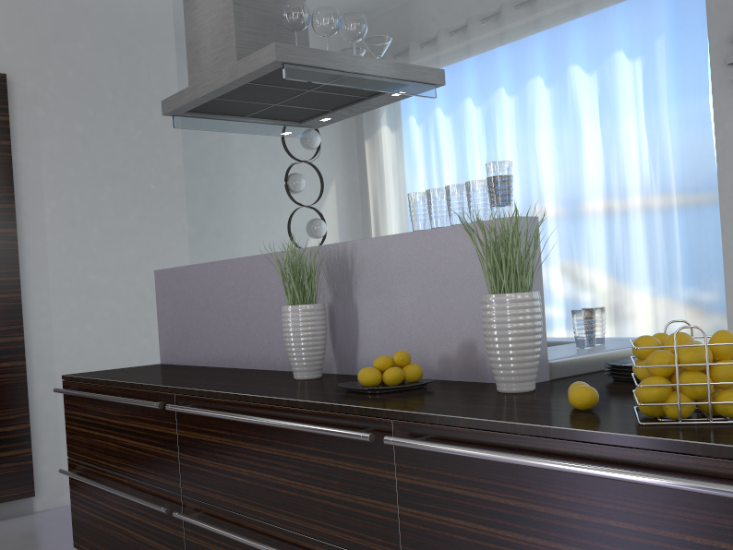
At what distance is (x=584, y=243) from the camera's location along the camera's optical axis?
554cm

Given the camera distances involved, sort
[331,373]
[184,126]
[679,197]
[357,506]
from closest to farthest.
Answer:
1. [357,506]
2. [331,373]
3. [184,126]
4. [679,197]

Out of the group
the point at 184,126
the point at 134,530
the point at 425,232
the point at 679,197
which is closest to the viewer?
the point at 425,232

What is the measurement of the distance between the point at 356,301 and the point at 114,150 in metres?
2.92

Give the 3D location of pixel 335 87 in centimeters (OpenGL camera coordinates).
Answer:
(-14, 83, -363)

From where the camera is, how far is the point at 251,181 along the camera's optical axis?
263 inches

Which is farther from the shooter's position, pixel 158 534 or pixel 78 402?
pixel 78 402

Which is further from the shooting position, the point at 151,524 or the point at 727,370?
the point at 151,524

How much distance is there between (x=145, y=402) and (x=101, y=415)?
0.55 m

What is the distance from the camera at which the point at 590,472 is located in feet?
4.61

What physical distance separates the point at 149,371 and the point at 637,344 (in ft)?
7.77

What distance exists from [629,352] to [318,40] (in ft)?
17.7

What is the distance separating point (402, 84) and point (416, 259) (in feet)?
4.35

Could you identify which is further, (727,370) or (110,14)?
(110,14)

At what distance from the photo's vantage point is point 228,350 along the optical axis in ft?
11.0

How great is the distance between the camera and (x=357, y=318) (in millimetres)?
2701

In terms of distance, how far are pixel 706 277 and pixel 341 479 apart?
351 centimetres

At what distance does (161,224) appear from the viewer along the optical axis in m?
5.21

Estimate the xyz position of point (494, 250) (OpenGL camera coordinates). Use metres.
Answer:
(0.31, 0.06, -2.01)

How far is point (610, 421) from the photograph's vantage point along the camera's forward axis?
1.54 m

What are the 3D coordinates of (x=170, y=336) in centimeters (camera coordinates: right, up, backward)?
(-91, -28, -377)

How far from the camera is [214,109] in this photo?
12.7ft

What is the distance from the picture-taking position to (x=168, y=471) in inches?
109
